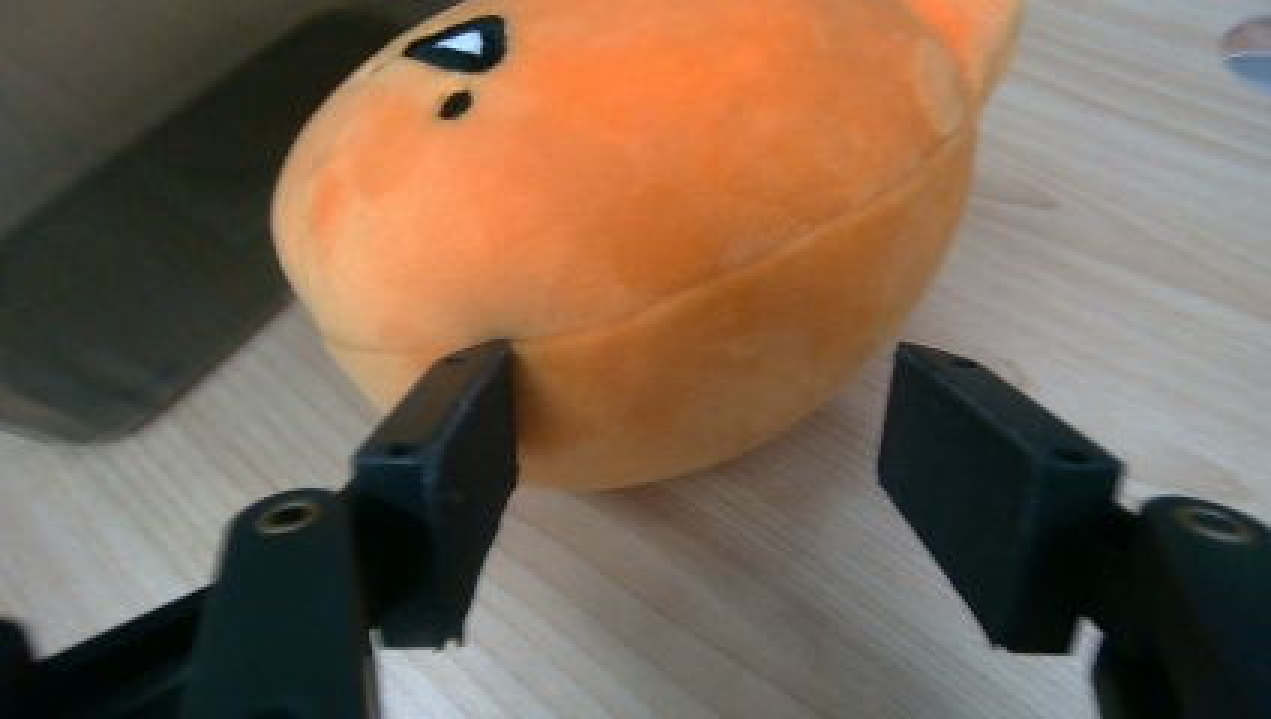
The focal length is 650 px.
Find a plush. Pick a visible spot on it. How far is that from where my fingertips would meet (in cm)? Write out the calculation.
Where the fingertips would meet: at (686, 396), depth ≈ 11.2 cm
Plush: at (636, 187), depth ≈ 8.3 cm
Forward = object depth − fingertip depth = 8.3 − 11.2 = -2.9 cm
Right of the fingertips ≈ -0.8 cm
Down from the fingertips ≈ -2.8 cm
Straight-line distance = √(forward² + right² + down²) = √((-2.9)² + (-0.8)² + (-2.8)²) = 4.1 cm
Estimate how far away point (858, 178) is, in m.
0.087
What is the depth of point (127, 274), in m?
0.226
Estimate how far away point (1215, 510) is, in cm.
6.5
